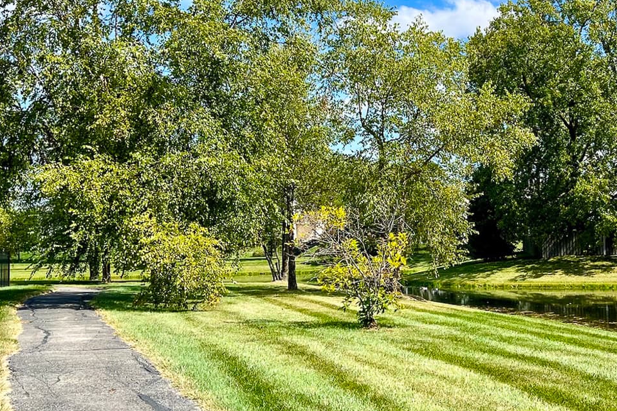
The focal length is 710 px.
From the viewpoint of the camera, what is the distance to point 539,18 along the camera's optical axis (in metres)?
42.1

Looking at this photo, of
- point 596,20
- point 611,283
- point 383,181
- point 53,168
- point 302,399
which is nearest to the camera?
point 302,399

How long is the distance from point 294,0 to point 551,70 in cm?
1801

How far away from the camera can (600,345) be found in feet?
41.5

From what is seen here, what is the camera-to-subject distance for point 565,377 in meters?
8.78

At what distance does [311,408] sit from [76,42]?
1739 cm

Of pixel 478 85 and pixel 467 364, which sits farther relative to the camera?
pixel 478 85

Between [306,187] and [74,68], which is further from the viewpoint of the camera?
[306,187]

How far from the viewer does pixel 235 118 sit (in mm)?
23080

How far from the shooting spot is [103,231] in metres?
20.2

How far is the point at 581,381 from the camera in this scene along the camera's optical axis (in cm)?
853

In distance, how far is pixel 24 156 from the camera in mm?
22930

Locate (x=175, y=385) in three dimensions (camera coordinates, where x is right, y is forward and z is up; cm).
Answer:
(-155, 875, -215)

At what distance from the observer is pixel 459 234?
28834 mm

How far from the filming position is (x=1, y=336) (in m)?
13.7

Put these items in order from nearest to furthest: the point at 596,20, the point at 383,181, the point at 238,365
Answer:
the point at 238,365, the point at 383,181, the point at 596,20

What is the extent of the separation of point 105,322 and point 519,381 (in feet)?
33.7

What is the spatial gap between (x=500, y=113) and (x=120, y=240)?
1774 cm

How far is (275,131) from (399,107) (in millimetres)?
5689

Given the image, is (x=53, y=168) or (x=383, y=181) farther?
(x=383, y=181)

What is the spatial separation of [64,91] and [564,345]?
15604 millimetres

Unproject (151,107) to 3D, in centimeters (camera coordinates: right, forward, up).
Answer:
(-451, 2187, 288)

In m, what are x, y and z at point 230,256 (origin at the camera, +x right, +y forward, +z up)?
(-2.31, 22.18, -1.56)
